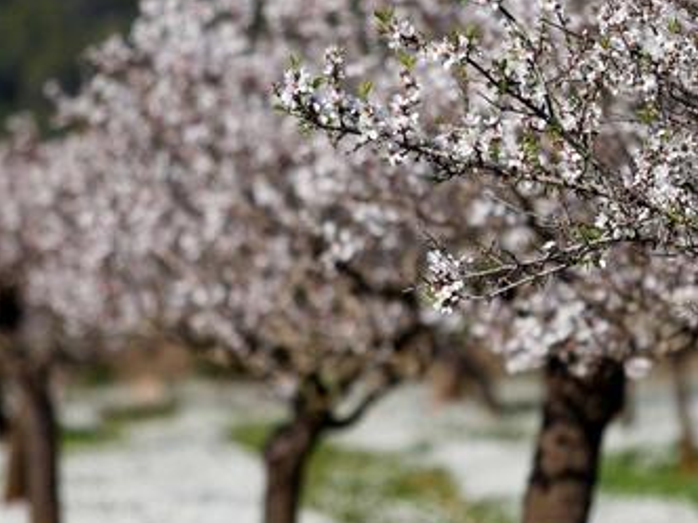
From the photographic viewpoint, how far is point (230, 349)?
25.0 metres

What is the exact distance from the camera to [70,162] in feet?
103

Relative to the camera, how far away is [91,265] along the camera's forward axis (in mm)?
26576

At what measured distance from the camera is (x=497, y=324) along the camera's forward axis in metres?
18.8

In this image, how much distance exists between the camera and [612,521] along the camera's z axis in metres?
38.1

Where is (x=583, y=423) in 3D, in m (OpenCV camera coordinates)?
(2.59, 1.79, 20.01)

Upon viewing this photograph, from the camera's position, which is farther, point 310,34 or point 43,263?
point 43,263

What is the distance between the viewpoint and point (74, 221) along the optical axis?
31.5m

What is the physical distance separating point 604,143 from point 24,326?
2447cm

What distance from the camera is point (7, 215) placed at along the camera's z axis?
121ft

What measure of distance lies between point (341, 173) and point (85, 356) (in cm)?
2495

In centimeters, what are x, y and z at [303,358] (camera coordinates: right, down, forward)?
(-58, 125, 2353)

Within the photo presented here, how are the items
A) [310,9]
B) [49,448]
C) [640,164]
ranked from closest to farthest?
[640,164] < [310,9] < [49,448]

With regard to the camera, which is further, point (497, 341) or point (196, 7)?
point (196, 7)

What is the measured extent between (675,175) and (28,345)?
1102 inches

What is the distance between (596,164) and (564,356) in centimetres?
684

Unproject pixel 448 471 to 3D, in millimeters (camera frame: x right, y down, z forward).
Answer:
(2948, 6203, 53561)

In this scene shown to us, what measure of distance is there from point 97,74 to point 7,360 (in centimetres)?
1259

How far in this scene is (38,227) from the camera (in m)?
35.6

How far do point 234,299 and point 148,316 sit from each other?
2834 millimetres

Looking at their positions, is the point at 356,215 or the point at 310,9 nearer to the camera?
the point at 356,215

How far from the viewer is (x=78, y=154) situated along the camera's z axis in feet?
103

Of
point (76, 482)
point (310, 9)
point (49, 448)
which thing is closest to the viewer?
point (310, 9)
